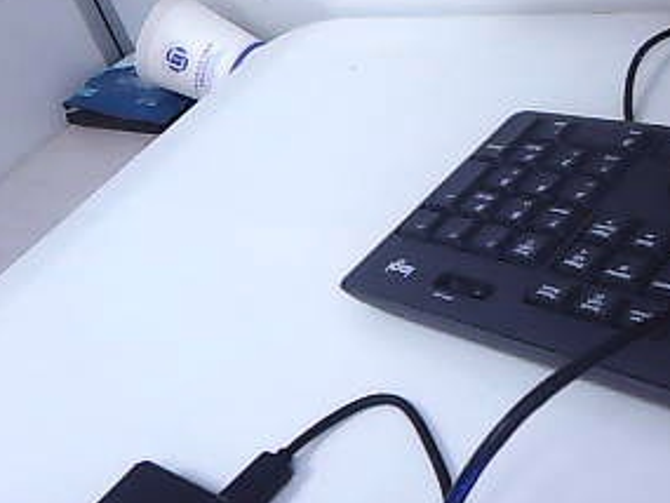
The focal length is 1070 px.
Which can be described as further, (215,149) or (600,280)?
(215,149)

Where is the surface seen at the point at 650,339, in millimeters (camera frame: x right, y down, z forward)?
(108, 30, 371)

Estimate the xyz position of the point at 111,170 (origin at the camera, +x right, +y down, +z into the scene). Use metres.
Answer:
(-0.168, -0.061, 0.799)

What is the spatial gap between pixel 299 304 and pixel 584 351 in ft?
0.49

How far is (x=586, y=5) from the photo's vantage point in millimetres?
623

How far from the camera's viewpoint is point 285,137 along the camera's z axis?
2.054 feet

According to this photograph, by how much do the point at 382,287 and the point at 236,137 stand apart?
0.752ft

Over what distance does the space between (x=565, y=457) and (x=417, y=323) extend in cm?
9.9

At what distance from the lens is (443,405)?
0.41m

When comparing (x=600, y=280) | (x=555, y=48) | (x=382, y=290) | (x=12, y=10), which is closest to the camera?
(x=600, y=280)

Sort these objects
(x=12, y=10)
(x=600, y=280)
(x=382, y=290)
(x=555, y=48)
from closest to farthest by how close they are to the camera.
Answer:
(x=600, y=280)
(x=382, y=290)
(x=555, y=48)
(x=12, y=10)

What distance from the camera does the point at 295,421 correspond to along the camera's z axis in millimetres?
427

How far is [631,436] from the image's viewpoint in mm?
366

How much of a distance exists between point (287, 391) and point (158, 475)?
0.211 feet

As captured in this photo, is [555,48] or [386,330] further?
[555,48]

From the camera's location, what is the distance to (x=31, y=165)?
0.85 m

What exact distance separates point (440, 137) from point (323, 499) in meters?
0.24

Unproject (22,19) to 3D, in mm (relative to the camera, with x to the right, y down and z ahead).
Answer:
(-252, -186, 848)

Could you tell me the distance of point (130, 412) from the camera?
46.7cm

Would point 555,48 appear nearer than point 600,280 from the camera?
No

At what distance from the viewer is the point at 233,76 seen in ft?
2.38

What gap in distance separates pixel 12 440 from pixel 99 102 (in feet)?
1.42

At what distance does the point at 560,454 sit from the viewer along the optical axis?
1.214 feet
